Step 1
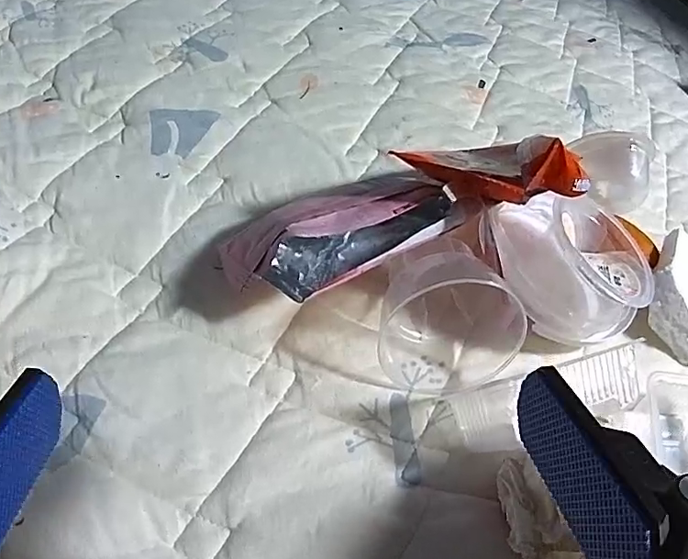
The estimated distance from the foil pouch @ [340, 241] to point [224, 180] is 10.6 centimeters.
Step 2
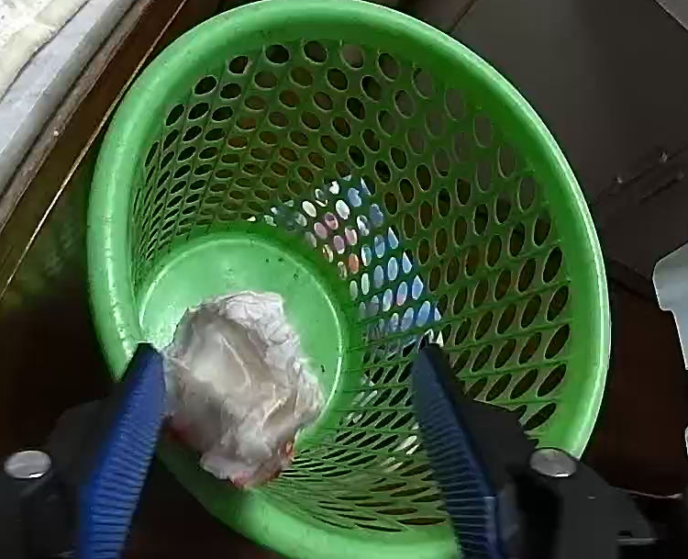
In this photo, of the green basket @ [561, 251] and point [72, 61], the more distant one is the green basket @ [561, 251].
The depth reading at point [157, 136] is 21.6 centimeters.
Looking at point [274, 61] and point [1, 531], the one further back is point [274, 61].
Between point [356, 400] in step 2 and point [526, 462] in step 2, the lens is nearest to point [526, 462] in step 2.
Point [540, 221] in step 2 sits 32.9 centimeters from the camera.
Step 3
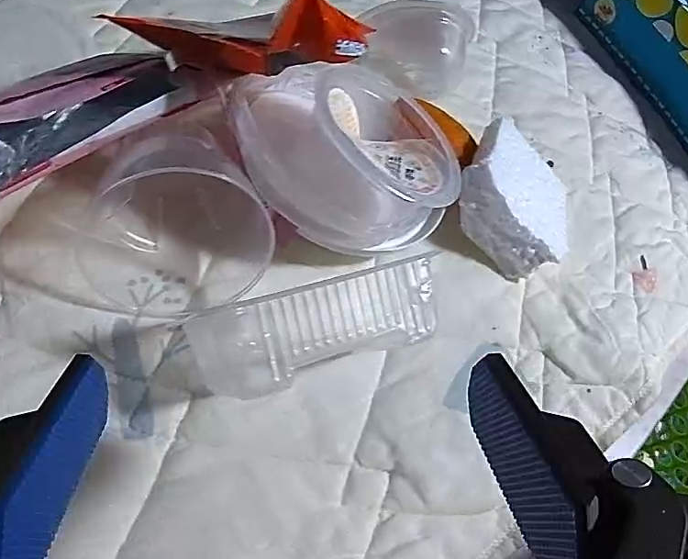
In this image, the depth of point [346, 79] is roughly 21.5 centimeters.
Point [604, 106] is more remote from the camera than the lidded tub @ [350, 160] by 19.8 centimeters.
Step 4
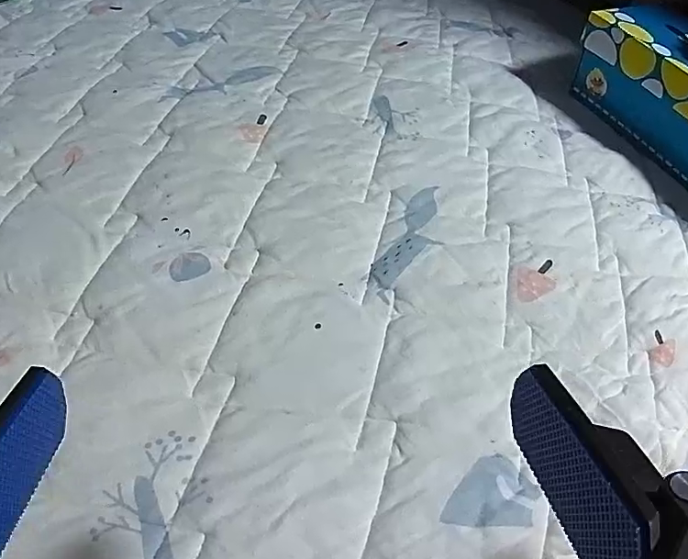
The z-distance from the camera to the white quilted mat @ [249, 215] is 32.6 centimeters.
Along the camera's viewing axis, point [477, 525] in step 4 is 22.2 centimeters out.
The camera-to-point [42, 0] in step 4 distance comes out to 48.9 centimeters.
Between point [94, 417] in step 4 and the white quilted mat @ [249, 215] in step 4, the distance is 14.9 centimeters.
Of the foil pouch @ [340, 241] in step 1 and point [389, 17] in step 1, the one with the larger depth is point [389, 17] in step 1.
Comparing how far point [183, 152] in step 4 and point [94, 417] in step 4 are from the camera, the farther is point [183, 152] in step 4.
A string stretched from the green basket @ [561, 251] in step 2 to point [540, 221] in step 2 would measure 2.3 centimeters.
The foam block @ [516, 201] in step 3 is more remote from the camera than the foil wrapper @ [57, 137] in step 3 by 8.1 centimeters.
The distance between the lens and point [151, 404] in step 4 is 24.2 centimeters.
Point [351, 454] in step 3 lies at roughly 19.9 centimeters from the camera.
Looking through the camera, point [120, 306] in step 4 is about 27.3 centimeters away.
